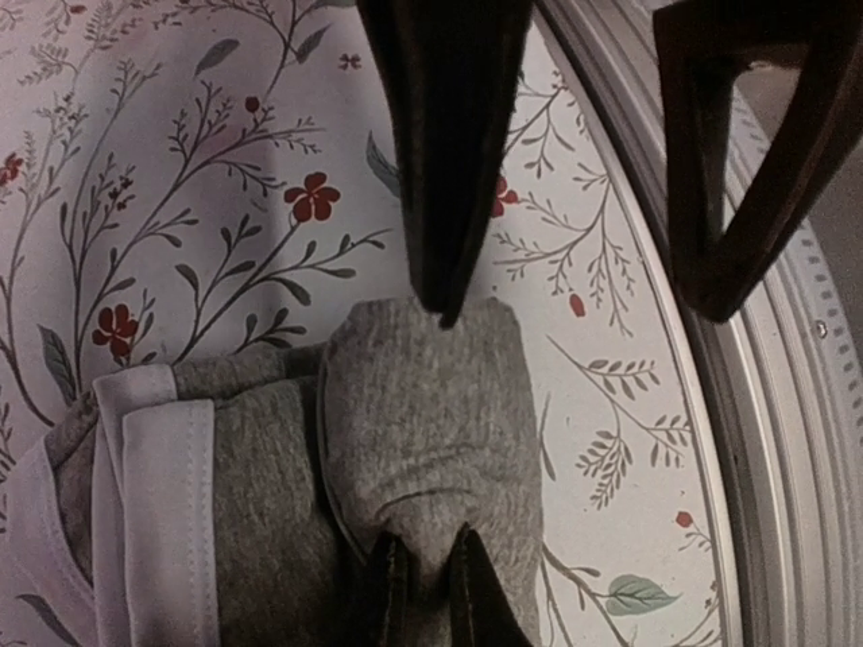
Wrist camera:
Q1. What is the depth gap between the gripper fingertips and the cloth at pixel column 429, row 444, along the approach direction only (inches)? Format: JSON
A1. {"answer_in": 0.3}

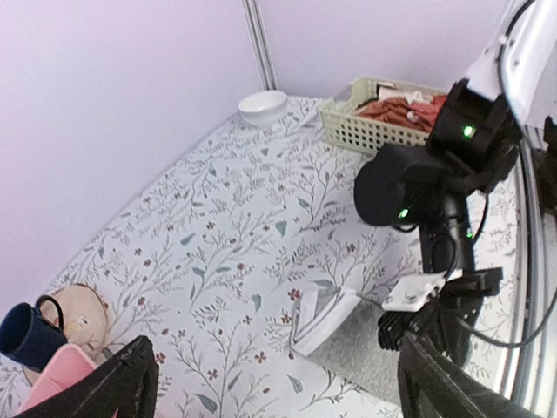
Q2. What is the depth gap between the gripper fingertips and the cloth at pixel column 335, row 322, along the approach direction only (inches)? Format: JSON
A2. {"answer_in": 7.0}

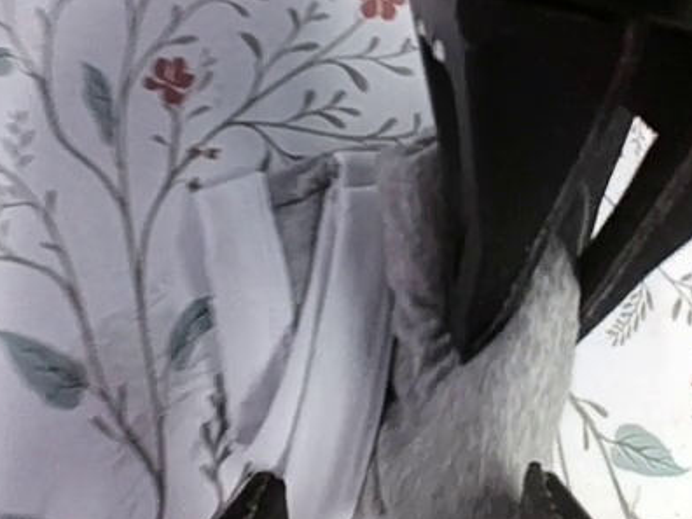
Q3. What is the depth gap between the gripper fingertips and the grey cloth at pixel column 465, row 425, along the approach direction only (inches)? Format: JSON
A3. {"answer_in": 0.5}

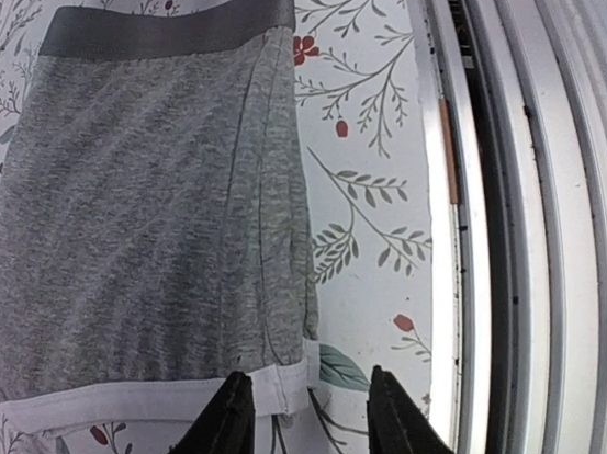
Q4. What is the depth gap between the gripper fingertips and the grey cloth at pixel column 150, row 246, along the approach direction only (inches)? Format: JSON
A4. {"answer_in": 2.7}

